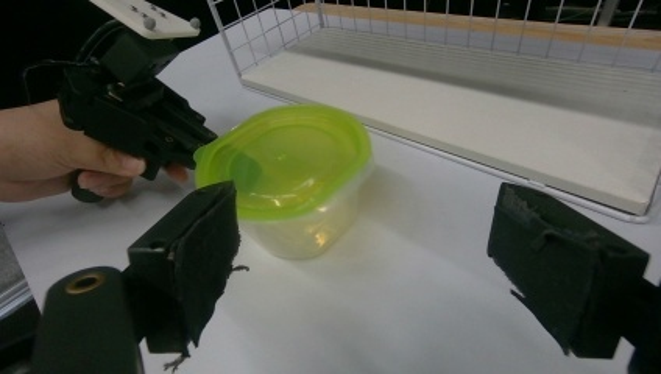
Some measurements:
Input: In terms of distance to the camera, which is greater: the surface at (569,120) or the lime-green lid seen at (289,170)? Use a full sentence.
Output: Seen from the camera, of the surface at (569,120) and the lime-green lid seen at (289,170) the further one is the surface at (569,120).
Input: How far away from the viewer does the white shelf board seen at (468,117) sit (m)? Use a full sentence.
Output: The camera is separated from the white shelf board seen at (468,117) by 0.275 m.
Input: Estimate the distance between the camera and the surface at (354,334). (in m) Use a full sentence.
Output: Relative to the camera, the surface at (354,334) sits at a depth of 0.181 m.
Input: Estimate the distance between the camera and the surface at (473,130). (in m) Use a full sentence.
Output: Seen from the camera, the surface at (473,130) lies at a depth of 0.262 m.
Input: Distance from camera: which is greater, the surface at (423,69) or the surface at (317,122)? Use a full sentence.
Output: Comparing how far the surface at (423,69) and the surface at (317,122) are from the camera, the farther is the surface at (423,69).
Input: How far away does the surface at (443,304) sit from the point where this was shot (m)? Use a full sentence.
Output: The z-distance from the camera to the surface at (443,304) is 0.184 m.
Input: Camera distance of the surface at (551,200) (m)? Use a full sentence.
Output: As far as I can tell, the surface at (551,200) is 0.081 m from the camera.
